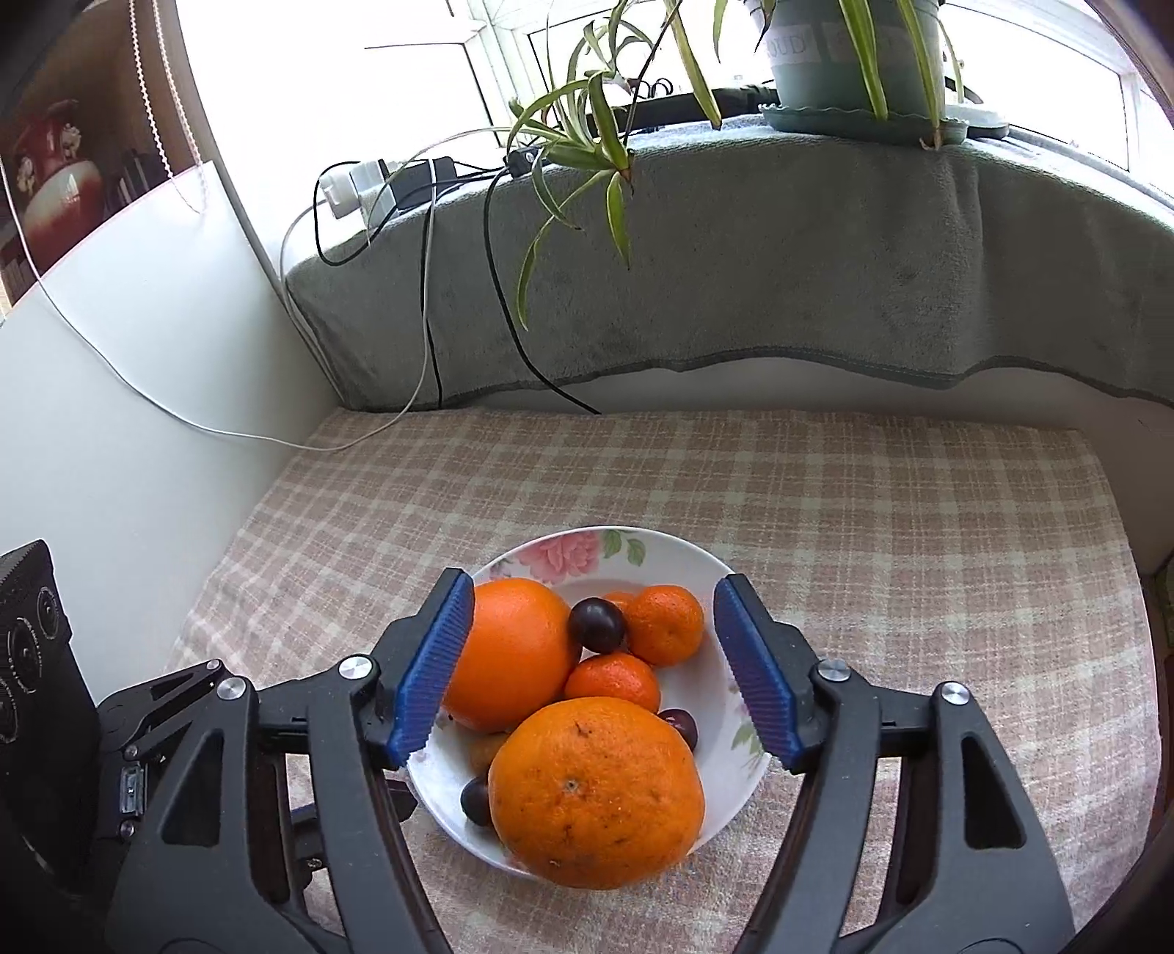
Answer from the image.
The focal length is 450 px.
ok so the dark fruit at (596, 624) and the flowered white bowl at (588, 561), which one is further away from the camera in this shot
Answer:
The flowered white bowl is further.
